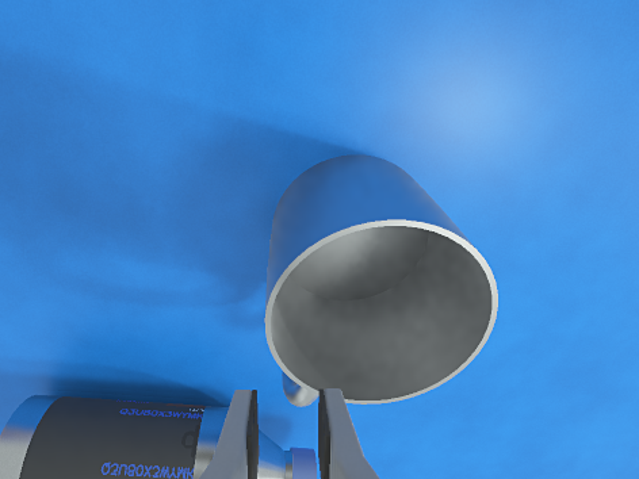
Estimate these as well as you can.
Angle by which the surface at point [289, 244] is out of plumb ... 1 degree
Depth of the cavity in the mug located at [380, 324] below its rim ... 2.5 inches
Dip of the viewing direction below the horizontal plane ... 61 degrees
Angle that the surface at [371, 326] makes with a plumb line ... 2 degrees
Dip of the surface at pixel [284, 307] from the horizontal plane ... 89 degrees
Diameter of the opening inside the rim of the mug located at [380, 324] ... 2.9 inches
